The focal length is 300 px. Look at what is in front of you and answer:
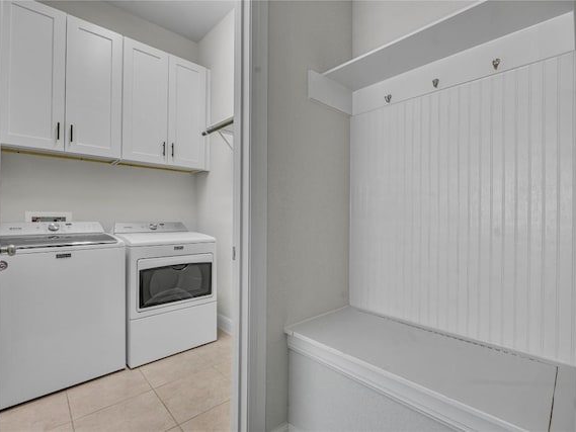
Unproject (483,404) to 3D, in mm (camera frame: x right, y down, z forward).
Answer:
(573, 552, 877)

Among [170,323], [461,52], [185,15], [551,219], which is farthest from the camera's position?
[185,15]

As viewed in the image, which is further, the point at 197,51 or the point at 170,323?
the point at 197,51

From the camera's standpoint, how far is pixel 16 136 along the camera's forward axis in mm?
2045

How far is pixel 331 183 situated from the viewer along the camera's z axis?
1652 mm

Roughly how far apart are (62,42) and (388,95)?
91.2 inches

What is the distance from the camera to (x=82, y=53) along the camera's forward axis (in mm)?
2308

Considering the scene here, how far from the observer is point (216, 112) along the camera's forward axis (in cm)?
295

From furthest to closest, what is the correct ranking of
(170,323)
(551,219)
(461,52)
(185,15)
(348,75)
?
(185,15), (170,323), (348,75), (461,52), (551,219)

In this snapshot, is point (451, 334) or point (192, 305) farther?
point (192, 305)

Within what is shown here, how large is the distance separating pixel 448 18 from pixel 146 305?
2444 millimetres

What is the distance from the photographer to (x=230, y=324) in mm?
2795

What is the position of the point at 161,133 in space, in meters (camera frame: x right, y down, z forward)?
(-1.13, -0.74, 2.74)

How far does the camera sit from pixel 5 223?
220 cm

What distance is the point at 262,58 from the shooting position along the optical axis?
131cm

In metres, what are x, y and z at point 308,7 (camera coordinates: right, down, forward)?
(0.10, -1.05, 1.53)

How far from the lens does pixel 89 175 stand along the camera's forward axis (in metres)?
2.68

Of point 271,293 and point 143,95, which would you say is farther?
point 143,95

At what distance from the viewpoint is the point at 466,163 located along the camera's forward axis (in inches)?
52.0

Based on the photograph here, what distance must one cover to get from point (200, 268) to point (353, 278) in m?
1.39

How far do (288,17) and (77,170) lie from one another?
2210 millimetres

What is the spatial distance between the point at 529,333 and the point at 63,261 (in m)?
2.48

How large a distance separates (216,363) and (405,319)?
4.83 feet
